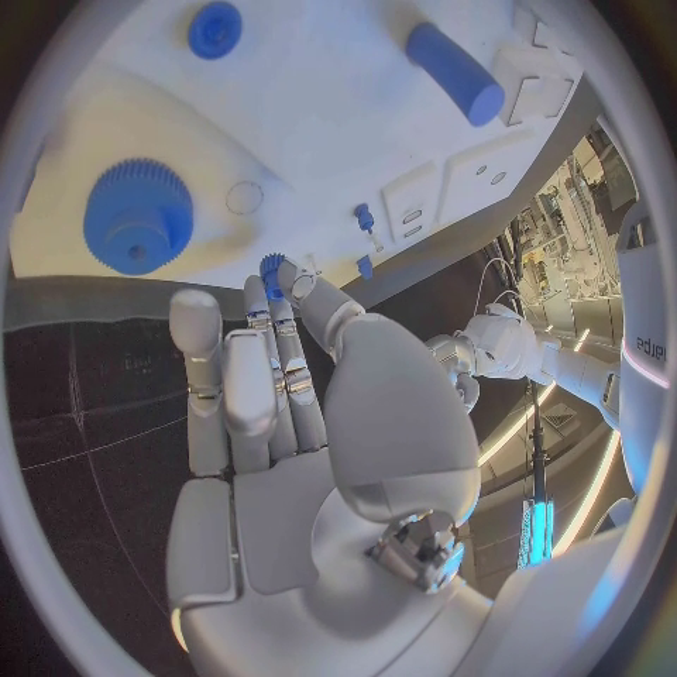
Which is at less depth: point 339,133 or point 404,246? point 339,133
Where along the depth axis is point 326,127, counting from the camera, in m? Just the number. 0.070
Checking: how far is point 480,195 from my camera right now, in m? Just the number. 0.174
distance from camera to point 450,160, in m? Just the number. 0.118
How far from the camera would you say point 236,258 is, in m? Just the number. 0.146
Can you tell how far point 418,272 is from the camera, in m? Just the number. 0.498
